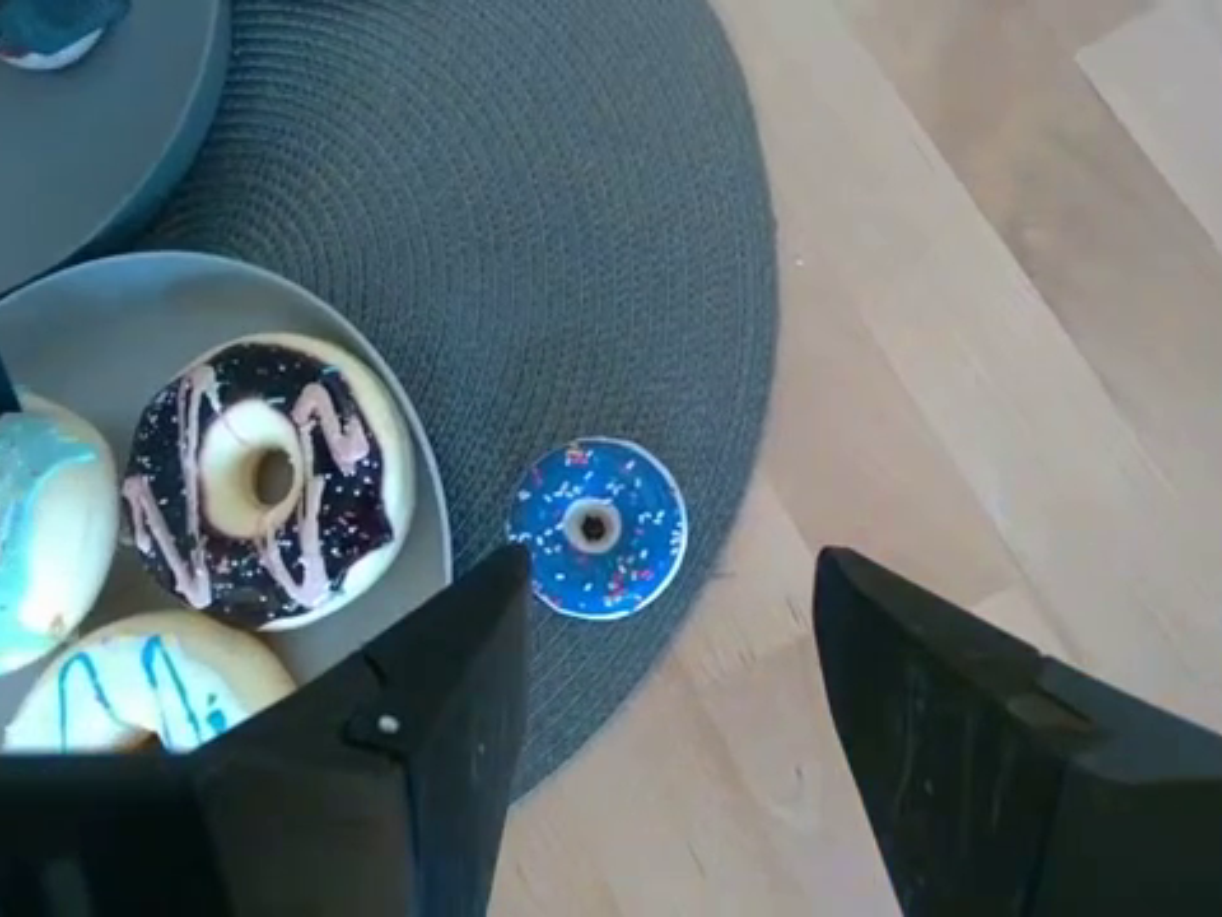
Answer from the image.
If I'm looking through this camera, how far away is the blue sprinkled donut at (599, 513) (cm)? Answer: 22.8cm
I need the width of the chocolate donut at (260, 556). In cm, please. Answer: 7.9cm
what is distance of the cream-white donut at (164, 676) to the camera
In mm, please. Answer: 215mm
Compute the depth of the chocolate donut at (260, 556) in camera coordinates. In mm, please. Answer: 217mm
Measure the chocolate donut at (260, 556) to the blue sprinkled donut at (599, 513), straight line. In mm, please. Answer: 90mm
